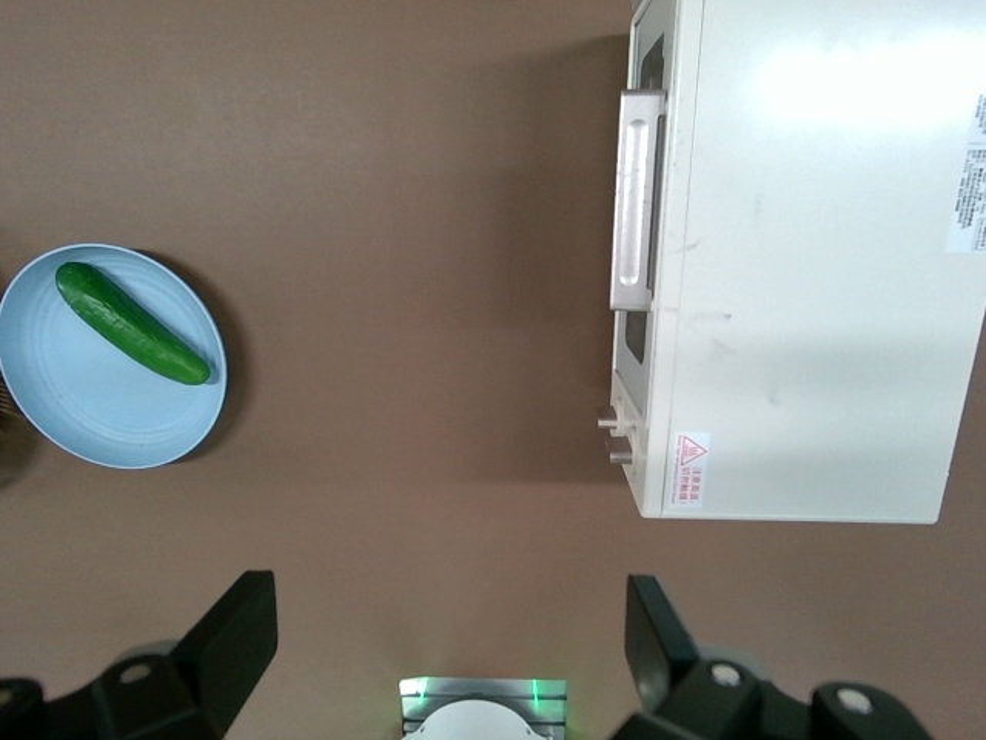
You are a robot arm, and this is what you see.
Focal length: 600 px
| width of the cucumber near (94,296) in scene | 4.2 centimetres |
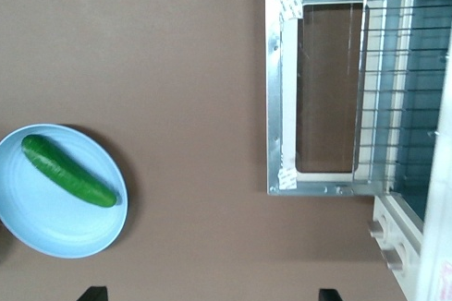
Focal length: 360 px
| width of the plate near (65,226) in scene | 22.6 centimetres |
